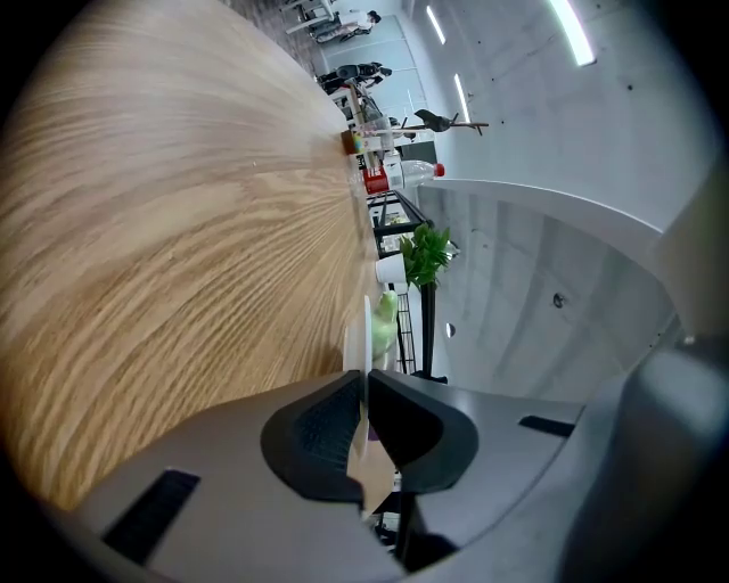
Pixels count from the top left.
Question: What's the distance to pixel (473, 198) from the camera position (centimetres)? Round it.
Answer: It's 425 cm away.

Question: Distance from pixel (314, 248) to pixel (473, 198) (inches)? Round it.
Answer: Just about 231 in.

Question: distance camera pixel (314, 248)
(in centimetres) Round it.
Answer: The camera is 17 cm from pixel (314, 248).

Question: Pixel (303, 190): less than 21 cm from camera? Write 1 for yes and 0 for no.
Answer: 1

